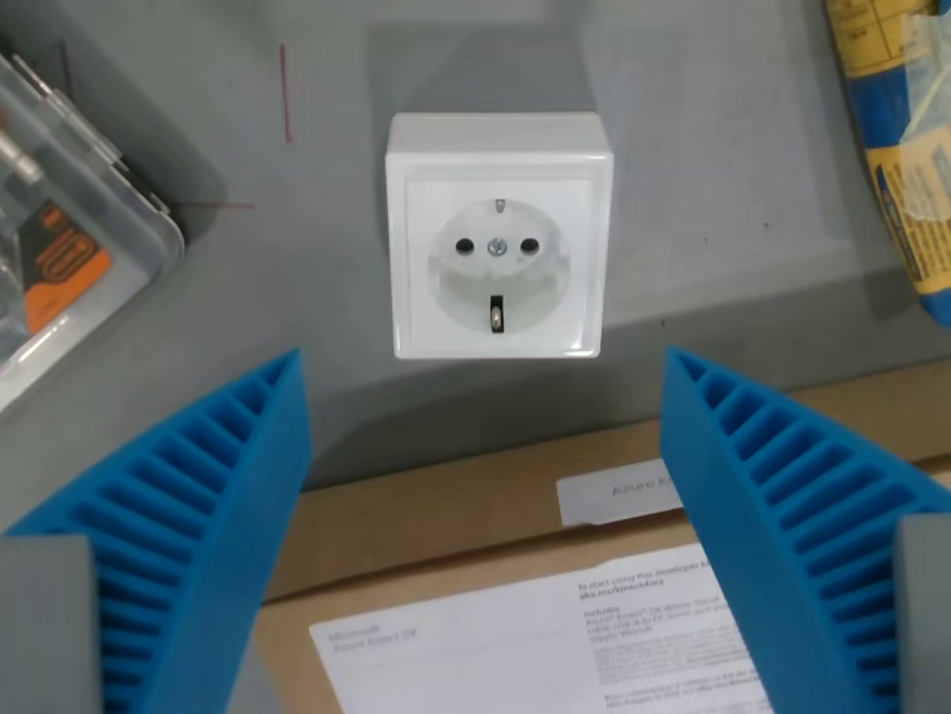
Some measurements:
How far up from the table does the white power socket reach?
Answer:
Around 5.1 cm.
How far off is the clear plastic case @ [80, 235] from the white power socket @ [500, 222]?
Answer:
Around 12.6 cm.
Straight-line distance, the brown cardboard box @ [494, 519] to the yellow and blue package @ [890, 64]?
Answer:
Around 17.7 cm.
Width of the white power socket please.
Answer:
Around 6.0 cm.
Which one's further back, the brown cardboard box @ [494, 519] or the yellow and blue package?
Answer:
The brown cardboard box.
